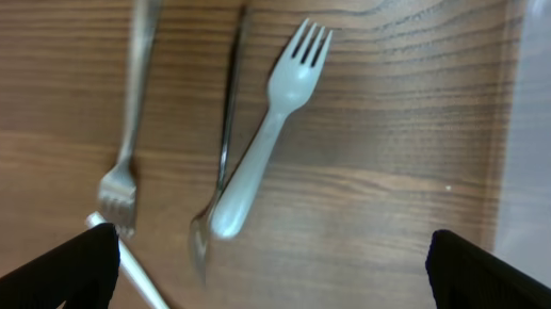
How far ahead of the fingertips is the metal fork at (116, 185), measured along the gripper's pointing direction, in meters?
About 0.126 m
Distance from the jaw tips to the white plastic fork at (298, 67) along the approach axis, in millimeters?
About 124 mm
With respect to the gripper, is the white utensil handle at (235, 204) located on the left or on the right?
Left
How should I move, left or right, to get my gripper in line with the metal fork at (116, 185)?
Left
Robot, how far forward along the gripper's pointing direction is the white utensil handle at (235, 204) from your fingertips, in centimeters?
About 11.9 cm
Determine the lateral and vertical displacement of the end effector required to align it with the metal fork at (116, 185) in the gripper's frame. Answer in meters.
Left: 0.111 m, down: 0.078 m
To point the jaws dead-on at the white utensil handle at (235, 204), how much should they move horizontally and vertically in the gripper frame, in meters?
Left: 0.027 m, down: 0.087 m
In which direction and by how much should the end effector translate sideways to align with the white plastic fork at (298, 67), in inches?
Right: 0.6 in
